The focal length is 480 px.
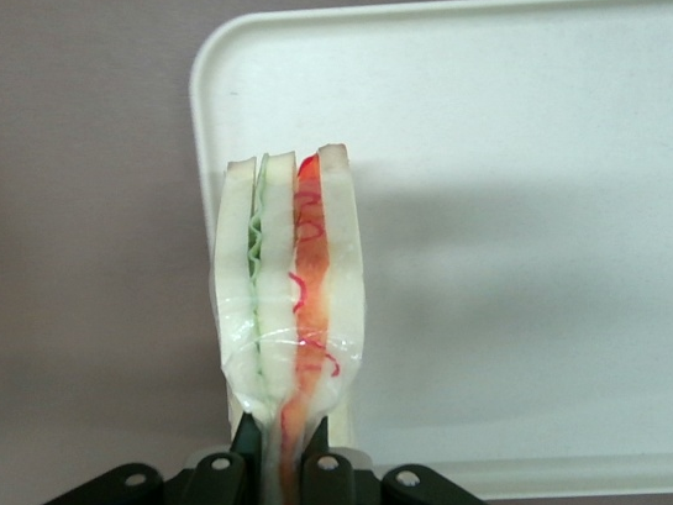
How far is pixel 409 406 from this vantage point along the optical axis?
27.4 cm

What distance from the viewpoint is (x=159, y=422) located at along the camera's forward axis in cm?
27.9

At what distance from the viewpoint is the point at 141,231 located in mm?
250

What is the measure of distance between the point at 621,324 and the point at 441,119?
0.151 meters

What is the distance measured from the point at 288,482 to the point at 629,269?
221 mm

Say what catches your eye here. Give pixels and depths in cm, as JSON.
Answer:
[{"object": "tray", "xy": [518, 215], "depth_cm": 24.7}, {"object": "sandwich", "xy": [288, 296], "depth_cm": 14.5}]

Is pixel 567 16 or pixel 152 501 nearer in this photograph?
pixel 152 501

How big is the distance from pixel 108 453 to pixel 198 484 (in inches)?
8.68

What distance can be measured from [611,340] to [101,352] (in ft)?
0.941

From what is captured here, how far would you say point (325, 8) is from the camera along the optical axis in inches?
8.85

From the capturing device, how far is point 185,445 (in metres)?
0.283

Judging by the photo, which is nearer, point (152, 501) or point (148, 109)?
point (152, 501)

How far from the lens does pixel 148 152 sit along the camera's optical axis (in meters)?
0.240

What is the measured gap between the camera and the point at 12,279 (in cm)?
25.5

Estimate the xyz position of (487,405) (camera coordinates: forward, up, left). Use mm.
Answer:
(275, -89, -87)

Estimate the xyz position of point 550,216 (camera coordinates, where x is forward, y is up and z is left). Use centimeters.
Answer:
(24.8, 1.8, -10.9)

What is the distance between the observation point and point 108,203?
0.246 m

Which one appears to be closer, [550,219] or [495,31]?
[495,31]
